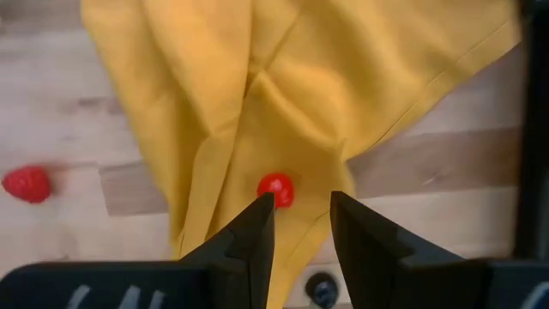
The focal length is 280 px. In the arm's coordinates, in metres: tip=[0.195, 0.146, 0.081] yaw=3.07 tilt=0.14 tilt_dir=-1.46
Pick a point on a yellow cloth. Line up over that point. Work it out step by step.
Yellow cloth: at (326, 78)
Going straight down, the gripper lands at: (299, 158)
Offset right in the image ≈ 0.017 m
Offset up in the image ≈ 0.051 m
Image right, in the arm's axes = (cos(yaw), sin(yaw)) = (cos(3.07), sin(3.07)) = (-0.997, 0.072)
Image up, in the arm's axes = (-sin(yaw), cos(yaw)) = (-0.072, -0.997)
Move = offset right × image right + offset up × image up = 0.017 × (-0.997, 0.072) + 0.051 × (-0.072, -0.997) = (-0.021, -0.050) m
Goal = tip + move = (0.195, 0.146) + (-0.021, -0.050) = (0.174, 0.096) m
Length of the move = √((-0.021)² + (-0.050)²) = 0.054 m
Lined up already (within 0.02 m)? 0.054 ≥ 0.02, so no
